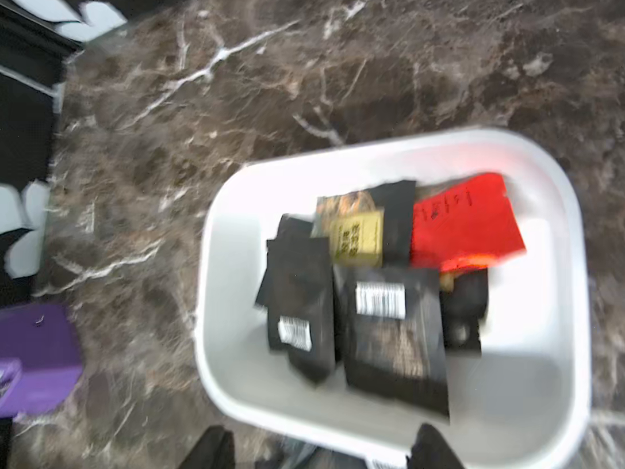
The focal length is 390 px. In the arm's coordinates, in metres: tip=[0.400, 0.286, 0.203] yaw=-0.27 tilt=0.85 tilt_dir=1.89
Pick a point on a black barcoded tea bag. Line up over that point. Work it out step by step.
Black barcoded tea bag: at (387, 300)
Spot straight below the gripper: (470, 360)
Gap right in the picture ≈ -0.040 m
Gap up in the picture ≈ 0.033 m
Picture right, in the arm's axes = (cos(yaw), sin(yaw)) = (cos(-0.27), sin(-0.27)) = (0.964, -0.267)
Picture up, in the arm's axes = (-sin(yaw), cos(yaw)) = (0.267, 0.964)
Move = gap right × picture right + gap up × picture up = -0.040 × (0.964, -0.267) + 0.033 × (0.267, 0.964) = (-0.030, 0.042) m
Target = tip + move = (0.400, 0.286) + (-0.030, 0.042) = (0.370, 0.328) m
Distance to move = √((-0.030)² + 0.042²) = 0.052 m
Lined up before the move (within 0.02 m)? 0.052 ≥ 0.02, so no
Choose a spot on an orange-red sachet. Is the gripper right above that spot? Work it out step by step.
Orange-red sachet: at (464, 221)
Spot straight below the gripper: (470, 360)
Gap right in the picture ≈ 0.008 m
Gap up in the picture ≈ 0.077 m
Picture right, in the arm's axes = (cos(yaw), sin(yaw)) = (cos(-0.27), sin(-0.27)) = (0.964, -0.267)
Picture up, in the arm's axes = (-sin(yaw), cos(yaw)) = (0.267, 0.964)
Move = gap right × picture right + gap up × picture up = 0.008 × (0.964, -0.267) + 0.077 × (0.267, 0.964) = (0.028, 0.072) m
Target = tip + move = (0.400, 0.286) + (0.028, 0.072) = (0.428, 0.358) m
Distance to move = √(0.028² + 0.072²) = 0.077 m
Lined up (within 0.02 m)? 0.077 ≥ 0.02, so no
